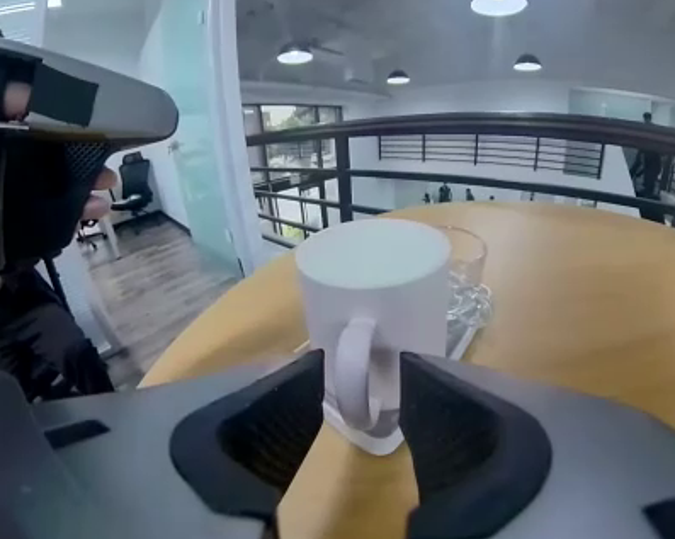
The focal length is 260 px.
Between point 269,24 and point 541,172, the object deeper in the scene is point 541,172.
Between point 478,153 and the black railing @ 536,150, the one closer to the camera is the black railing @ 536,150.
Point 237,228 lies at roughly 5.1 feet from the camera.
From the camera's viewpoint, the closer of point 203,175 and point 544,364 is point 544,364.
